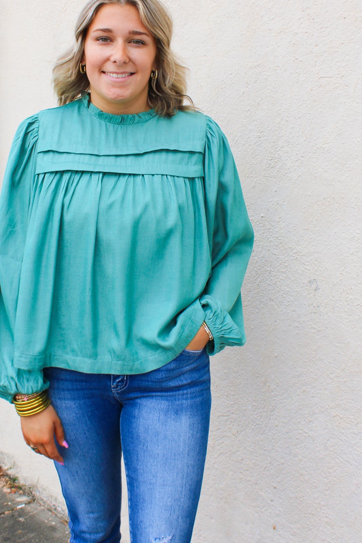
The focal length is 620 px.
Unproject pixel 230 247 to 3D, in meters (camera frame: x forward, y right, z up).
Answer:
(1.73, 0.14, 0.07)

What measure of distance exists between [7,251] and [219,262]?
59 centimetres

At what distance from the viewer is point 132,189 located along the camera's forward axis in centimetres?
159

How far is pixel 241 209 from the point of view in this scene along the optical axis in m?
1.72

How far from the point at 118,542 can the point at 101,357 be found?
636 millimetres

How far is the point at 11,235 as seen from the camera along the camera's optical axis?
1.70 metres

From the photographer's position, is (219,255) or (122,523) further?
(122,523)

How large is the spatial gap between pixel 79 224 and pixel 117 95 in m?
0.36

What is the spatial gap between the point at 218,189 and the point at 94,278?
0.42 metres

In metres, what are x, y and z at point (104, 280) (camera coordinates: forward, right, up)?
(1.62, -0.20, -0.02)

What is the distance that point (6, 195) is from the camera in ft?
5.54

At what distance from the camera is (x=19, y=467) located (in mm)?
3265

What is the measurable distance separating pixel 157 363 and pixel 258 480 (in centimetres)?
82

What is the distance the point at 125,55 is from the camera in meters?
1.58

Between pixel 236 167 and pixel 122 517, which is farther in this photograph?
pixel 122 517

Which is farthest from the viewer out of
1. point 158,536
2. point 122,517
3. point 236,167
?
point 122,517

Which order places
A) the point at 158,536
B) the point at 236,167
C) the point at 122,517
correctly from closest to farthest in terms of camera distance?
the point at 158,536
the point at 236,167
the point at 122,517

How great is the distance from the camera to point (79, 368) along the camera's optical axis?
1.63 m

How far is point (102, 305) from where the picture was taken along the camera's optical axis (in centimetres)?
164

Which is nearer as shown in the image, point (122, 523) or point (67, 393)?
point (67, 393)

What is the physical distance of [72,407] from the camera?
1685 mm

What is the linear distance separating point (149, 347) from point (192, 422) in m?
0.23

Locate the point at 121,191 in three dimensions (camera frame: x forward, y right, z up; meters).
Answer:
(1.59, -0.15, 0.21)
